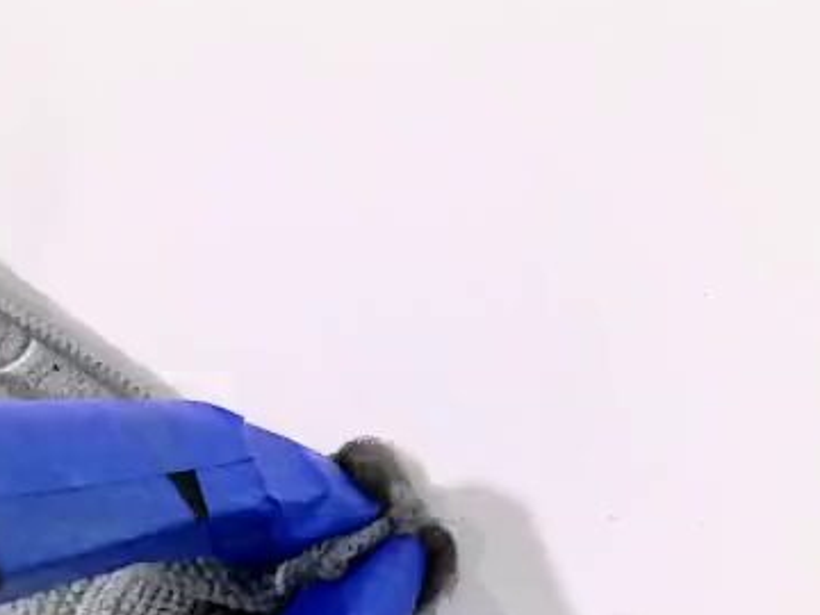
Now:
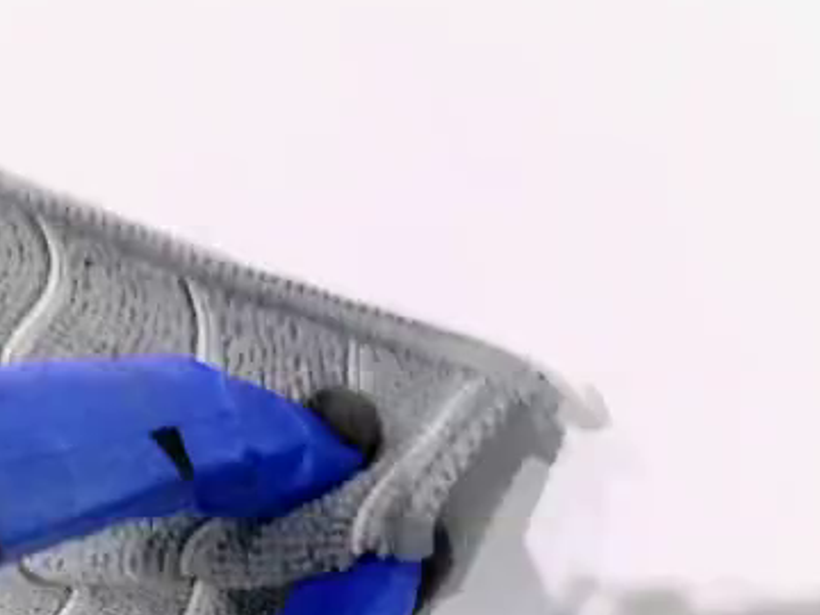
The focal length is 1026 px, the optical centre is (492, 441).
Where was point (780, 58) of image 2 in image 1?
out of view
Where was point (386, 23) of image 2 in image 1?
out of view
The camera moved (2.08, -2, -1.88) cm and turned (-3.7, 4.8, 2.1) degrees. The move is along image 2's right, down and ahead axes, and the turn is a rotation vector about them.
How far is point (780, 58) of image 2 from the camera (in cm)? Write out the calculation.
In image 1: out of view, so can't triangulate
Depth ≈ 11.5 cm
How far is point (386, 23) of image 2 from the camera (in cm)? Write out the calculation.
In image 1: out of view, so can't triangulate
Depth ≈ 13.1 cm
